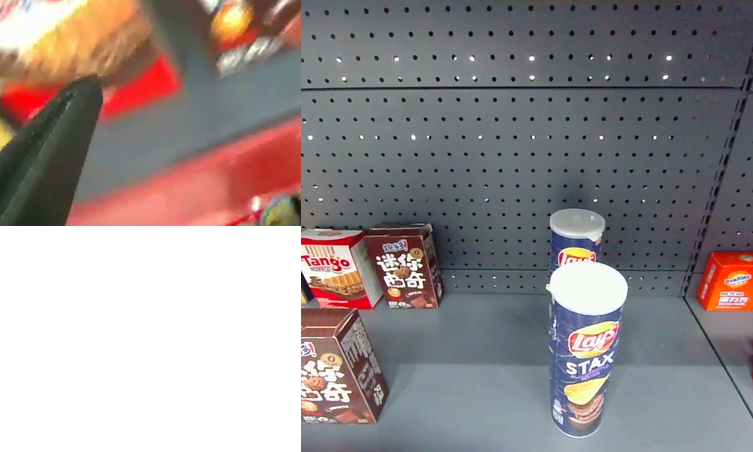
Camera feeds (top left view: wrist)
(1) In this picture, how far from the camera is the spot at pixel (142,181)?
A: 14 cm
B: 26 cm
Solution: B
(2) In this picture, how far from the camera is the spot at pixel (52,149)?
A: 5 cm
B: 10 cm
C: 2 cm
D: 20 cm
Solution: B
(3) In this picture, how far from the camera is the spot at pixel (299,161)?
A: 24 cm
B: 45 cm
C: 7 cm
D: 13 cm
Solution: A
(4) In this picture, how far from the camera is the spot at pixel (186,60)?
A: 61 cm
B: 30 cm
C: 121 cm
Solution: B
(5) In this picture, how far from the camera is the spot at pixel (284,186)?
A: 13 cm
B: 7 cm
C: 25 cm
Solution: C
(6) In this picture, how far from the camera is the spot at pixel (161,126)?
A: 112 cm
B: 28 cm
C: 44 cm
D: 70 cm
Solution: B
(7) Say how far the spot at pixel (161,126) is from the spot at pixel (142,181).
A: 4 cm
B: 8 cm
Solution: A
